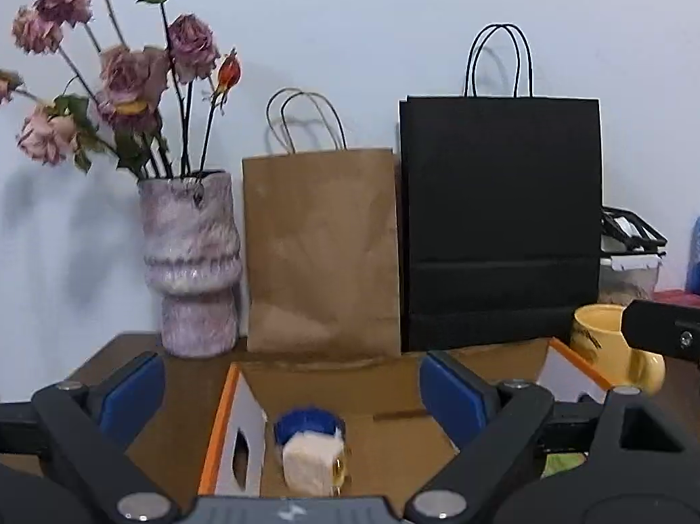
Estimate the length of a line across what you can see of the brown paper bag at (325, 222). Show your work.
Physical span ≈ 20.0 cm
Endpoints: (245, 225), (396, 220)
Span in the image = √((396 − 245)² + (225 − 220)²) = 151 px
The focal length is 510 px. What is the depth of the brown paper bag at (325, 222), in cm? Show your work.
Depth = focal length × physical span ÷ span in the image = 510 × 20.0 ÷ 151 = 67.5 cm
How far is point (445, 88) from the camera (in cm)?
65.0
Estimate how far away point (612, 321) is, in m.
0.51
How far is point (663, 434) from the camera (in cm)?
7.0
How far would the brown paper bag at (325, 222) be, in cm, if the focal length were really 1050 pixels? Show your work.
Depth = focal length × physical span ÷ span in the image = 1050 × 20.0 ÷ 151 = 139.1 cm
